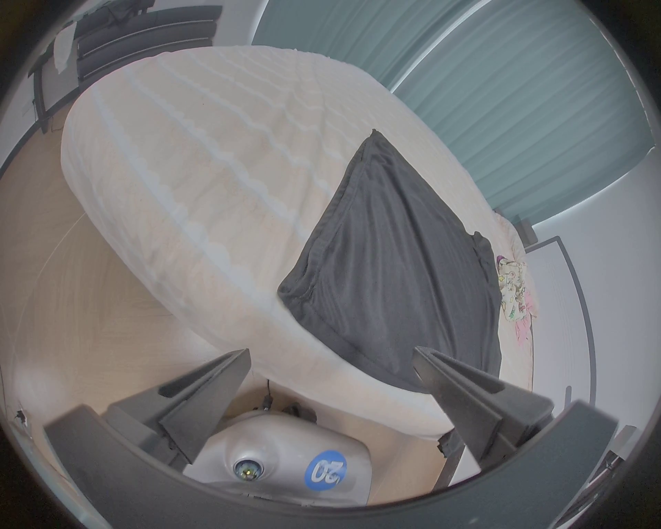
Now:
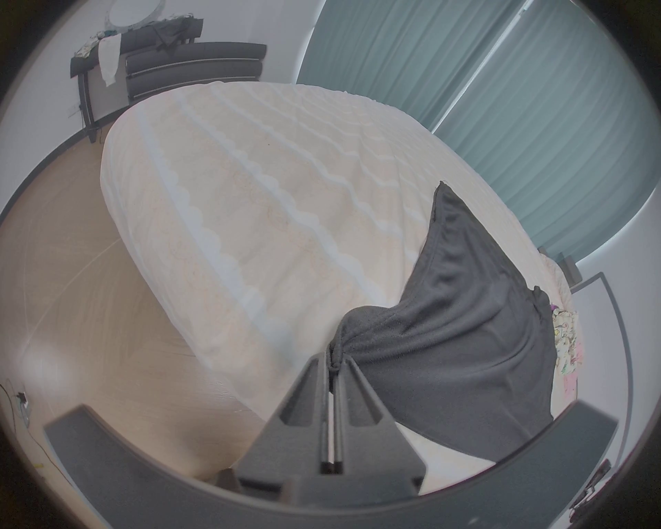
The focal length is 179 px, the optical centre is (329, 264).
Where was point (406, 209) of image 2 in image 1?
[324, 149]
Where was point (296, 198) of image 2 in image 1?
[219, 142]
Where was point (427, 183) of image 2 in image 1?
[359, 131]
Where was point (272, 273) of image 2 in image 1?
[194, 193]
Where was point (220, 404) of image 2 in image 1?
[188, 357]
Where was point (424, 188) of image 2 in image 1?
[353, 134]
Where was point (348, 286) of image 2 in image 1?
[253, 200]
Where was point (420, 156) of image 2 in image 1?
[362, 108]
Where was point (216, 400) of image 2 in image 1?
[184, 353]
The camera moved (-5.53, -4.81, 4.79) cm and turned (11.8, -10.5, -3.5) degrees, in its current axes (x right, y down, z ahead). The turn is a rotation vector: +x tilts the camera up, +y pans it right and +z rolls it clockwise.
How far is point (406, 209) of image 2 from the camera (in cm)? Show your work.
Match in image 1: (324, 149)
Lens distortion: too large to triangulate
Estimated depth ≈ 23.3 cm
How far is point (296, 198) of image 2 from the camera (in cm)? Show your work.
Match in image 1: (219, 142)
Lens distortion: too large to triangulate
Estimated depth ≈ 16.3 cm
